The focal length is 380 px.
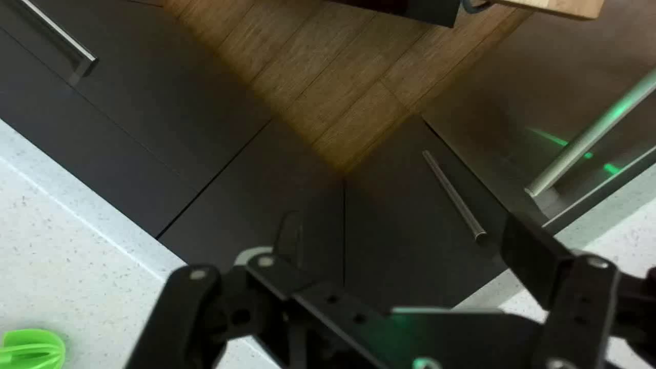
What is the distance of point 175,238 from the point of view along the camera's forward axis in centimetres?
42.3

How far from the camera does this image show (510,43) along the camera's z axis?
3.098 feet

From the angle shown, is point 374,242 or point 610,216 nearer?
point 610,216

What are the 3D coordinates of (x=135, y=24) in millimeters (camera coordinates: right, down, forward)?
(-454, -372, 870)

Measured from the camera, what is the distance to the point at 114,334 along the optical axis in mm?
378

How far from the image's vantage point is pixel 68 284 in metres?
0.359

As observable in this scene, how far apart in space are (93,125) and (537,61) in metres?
0.751

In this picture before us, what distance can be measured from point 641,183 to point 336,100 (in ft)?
3.265

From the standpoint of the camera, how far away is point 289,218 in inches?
5.83

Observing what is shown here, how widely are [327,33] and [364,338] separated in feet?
3.974

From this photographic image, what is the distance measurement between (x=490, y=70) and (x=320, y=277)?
2.167 ft

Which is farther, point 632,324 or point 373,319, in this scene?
point 632,324

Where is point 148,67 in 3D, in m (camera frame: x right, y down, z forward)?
(-0.361, -0.233, 0.743)

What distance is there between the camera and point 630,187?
12.93 inches

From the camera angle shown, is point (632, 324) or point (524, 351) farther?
point (632, 324)

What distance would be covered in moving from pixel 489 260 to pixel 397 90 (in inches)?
35.66

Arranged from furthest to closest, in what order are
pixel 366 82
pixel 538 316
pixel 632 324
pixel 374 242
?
pixel 366 82, pixel 374 242, pixel 538 316, pixel 632 324

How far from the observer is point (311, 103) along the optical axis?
1.249 m

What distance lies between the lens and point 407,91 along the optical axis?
1.220 metres

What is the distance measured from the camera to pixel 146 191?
1.489ft

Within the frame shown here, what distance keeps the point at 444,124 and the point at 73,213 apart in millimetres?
752

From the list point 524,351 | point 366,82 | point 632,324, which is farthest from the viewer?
point 366,82

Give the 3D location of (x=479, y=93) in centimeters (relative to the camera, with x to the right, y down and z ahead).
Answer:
(33.3, -20.7, 84.5)
